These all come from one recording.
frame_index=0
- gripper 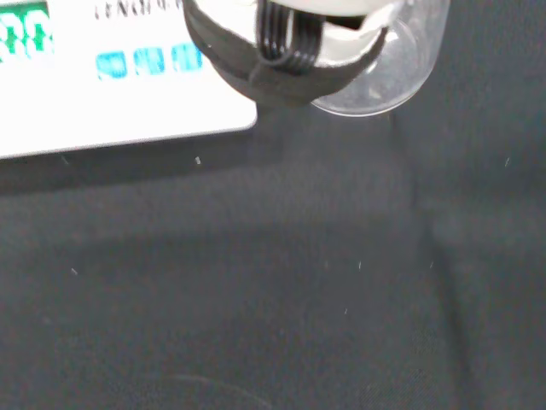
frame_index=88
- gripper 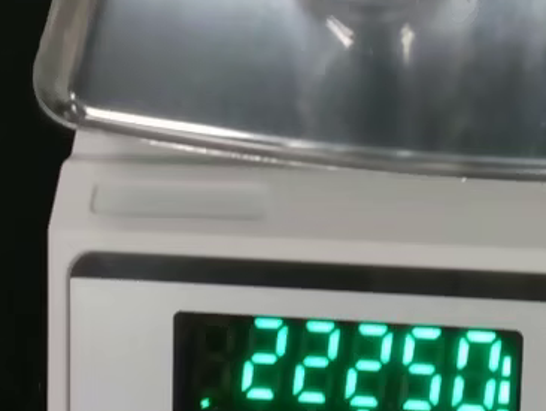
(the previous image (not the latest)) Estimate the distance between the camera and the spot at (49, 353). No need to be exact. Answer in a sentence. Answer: It's 21 cm away.
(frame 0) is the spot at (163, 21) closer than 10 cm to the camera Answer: No.
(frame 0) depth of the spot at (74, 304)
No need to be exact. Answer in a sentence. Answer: It's roughly 22 cm from the lens.
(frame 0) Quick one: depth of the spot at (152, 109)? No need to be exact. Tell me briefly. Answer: Somewhere near 23 cm.
